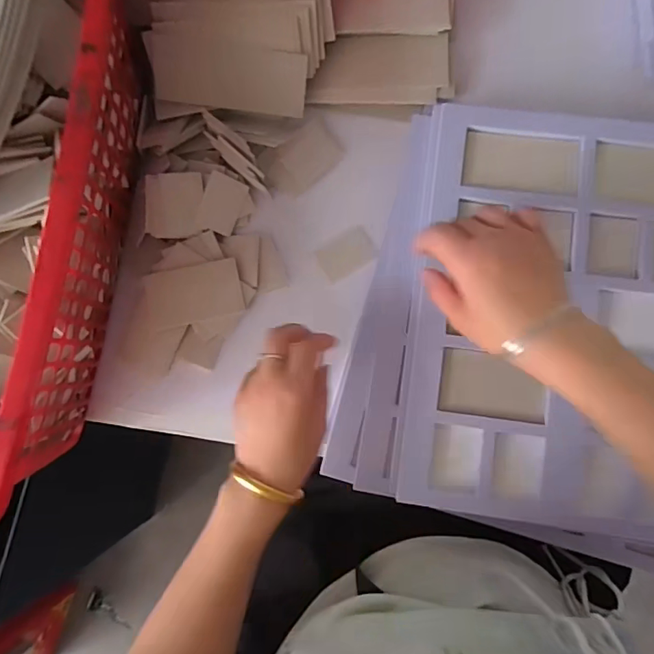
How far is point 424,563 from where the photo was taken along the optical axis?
0.387 metres

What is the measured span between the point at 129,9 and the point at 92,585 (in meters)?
1.316

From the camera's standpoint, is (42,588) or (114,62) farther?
(42,588)

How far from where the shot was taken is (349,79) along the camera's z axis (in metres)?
0.475

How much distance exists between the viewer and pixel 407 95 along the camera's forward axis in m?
0.475

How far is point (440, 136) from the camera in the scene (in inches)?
17.19

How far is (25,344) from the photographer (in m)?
0.320

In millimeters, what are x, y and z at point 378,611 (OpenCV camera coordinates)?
(36, 200, 342)

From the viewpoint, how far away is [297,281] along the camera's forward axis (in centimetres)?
48.1

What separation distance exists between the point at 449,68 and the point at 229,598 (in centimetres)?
49.8

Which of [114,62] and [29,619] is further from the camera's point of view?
[29,619]

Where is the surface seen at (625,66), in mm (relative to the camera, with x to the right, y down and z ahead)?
(288, -251, 470)

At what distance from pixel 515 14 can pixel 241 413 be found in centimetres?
47.4

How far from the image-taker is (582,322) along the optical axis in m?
0.314

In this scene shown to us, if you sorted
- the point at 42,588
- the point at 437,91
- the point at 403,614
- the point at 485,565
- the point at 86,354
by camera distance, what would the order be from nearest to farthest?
the point at 403,614, the point at 485,565, the point at 86,354, the point at 437,91, the point at 42,588

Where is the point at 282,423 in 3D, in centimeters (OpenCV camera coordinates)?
(-3.3, 7.2, 36.3)

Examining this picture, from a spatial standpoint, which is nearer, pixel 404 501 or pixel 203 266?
pixel 404 501

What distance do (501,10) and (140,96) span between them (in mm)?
369

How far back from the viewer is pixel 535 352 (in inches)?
12.36

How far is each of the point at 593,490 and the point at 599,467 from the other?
1.9 centimetres

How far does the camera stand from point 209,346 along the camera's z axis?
0.476 m

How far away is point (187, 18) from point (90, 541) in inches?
41.41

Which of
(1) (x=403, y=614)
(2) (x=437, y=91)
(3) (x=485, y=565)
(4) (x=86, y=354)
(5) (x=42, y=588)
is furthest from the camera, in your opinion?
(5) (x=42, y=588)
